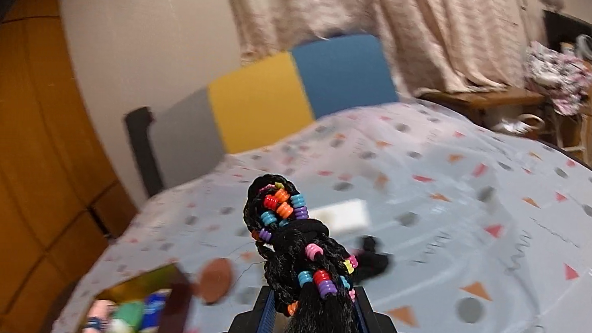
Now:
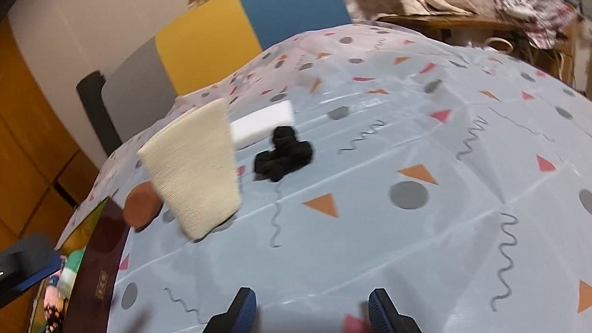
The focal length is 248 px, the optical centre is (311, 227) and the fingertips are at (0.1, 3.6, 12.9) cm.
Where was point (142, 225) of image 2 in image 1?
[212, 301]
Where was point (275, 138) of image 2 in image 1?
[364, 251]
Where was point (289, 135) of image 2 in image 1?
[372, 247]
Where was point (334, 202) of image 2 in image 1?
[413, 313]
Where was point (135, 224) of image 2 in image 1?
[206, 298]
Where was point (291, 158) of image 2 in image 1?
[375, 268]
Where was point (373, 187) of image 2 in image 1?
[443, 302]
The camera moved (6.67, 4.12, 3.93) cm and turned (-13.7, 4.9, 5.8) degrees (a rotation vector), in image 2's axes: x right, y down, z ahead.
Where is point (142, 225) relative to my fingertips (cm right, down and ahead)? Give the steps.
Same point in image 1: (212, 301)
Lens distortion: too large to triangulate
Estimated depth ≈ 26.3 cm
Right of the camera ≈ -21.6 cm
Down from the camera ≈ -0.2 cm
From the fingertips = (right, down, depth) - fingertips = (-21.6, -0.2, 26.3) - (0.1, 3.6, 12.9) = (-21.7, -3.8, 13.4) cm
Is that point where the fingertips would close? no
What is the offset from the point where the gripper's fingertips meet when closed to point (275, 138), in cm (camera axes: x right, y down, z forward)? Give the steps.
Same point in image 1: (364, 251)
Lens distortion: small
Corrected for the turn = (364, 251) rotated by (13.7, -4.9, -5.8) degrees = (342, 187)
Shift in x = 342 - 275 = 67 px
Pixels from centre = 342 - 311 = 31 px
Depth = (focal length × move right - pixels from centre × move ahead) / shift = (248 × 6.67 - 31 × 3.93) / 67 = (1654.16 - 121.83) / 67 = 1532.33 / 67 = 22.9 cm
Right of the camera ≈ -3.5 cm
Down from the camera ≈ -8.6 cm
From the fingertips = (right, down, depth) - fingertips = (-3.5, -8.6, 22.9) - (0.1, 3.6, 12.9) = (-3.6, -12.2, 10.0) cm
Is that point where the fingertips would close? no
